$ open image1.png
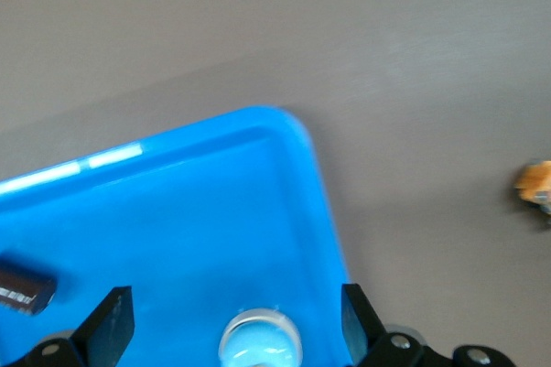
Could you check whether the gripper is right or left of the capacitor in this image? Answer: Right.
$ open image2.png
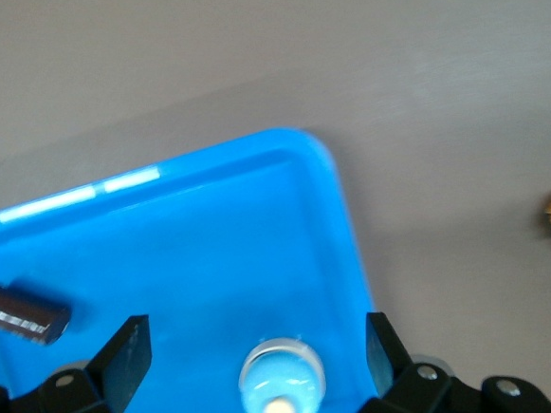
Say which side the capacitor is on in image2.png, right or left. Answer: Left.
